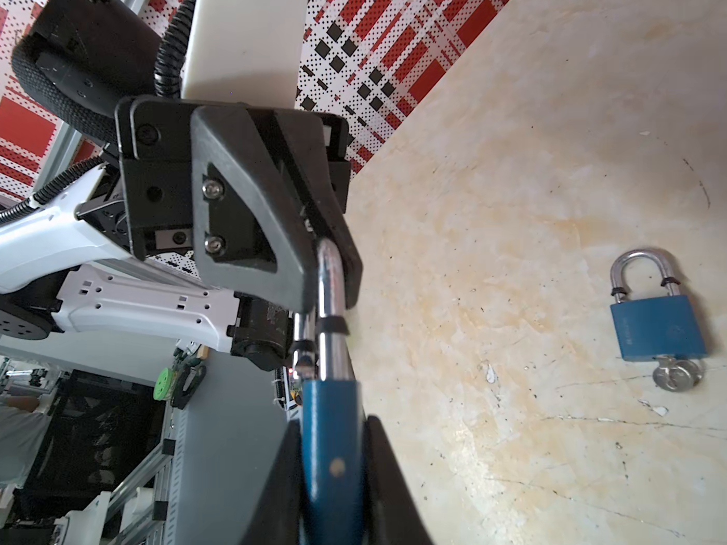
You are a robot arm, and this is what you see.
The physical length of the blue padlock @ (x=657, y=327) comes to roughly 82 millimeters.
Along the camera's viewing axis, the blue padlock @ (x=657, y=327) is 244 millimeters out.
